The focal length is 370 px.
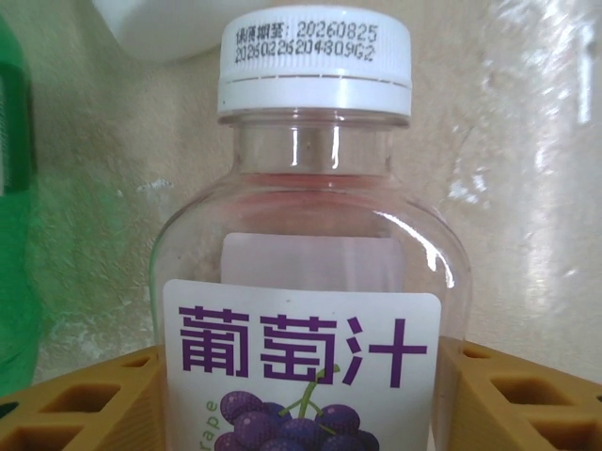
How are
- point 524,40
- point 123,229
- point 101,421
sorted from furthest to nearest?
point 123,229 > point 524,40 > point 101,421

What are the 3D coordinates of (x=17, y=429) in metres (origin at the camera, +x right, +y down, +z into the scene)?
(-0.045, 0.033, 0.059)

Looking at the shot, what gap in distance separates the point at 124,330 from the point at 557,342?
5.71 inches

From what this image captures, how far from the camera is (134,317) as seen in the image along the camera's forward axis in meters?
0.128

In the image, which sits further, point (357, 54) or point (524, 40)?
point (524, 40)

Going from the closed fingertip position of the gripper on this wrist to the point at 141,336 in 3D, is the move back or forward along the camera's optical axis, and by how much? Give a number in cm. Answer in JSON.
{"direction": "forward", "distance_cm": 3.5}

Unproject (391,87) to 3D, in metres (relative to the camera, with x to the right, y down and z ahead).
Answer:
(0.017, -0.025, 0.066)

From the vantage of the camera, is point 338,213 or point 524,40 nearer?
point 338,213

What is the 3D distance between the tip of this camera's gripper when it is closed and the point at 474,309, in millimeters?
60

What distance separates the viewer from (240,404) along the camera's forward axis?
67 mm

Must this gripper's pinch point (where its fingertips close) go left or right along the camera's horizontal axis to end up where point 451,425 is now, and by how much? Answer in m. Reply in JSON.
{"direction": "right", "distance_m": 0.033}

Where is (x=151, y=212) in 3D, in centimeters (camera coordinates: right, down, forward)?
(-4.7, -0.3, 11.9)

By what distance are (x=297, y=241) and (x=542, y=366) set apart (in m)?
0.057

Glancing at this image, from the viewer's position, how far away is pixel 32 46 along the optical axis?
110 millimetres

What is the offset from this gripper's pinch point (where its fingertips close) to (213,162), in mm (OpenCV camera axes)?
(-27, -53, 20)

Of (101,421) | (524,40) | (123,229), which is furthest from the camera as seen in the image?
(123,229)

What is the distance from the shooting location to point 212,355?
67mm

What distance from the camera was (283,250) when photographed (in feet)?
0.210

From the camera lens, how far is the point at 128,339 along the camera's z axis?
0.130m

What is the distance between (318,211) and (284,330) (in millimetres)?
22

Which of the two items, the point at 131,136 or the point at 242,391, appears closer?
the point at 242,391

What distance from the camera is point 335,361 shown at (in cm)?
6.4

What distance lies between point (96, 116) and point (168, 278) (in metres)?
0.074

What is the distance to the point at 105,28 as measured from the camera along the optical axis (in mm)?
107

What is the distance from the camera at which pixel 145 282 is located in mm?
125

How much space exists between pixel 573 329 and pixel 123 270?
0.148 meters

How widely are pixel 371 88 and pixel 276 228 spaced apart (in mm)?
30
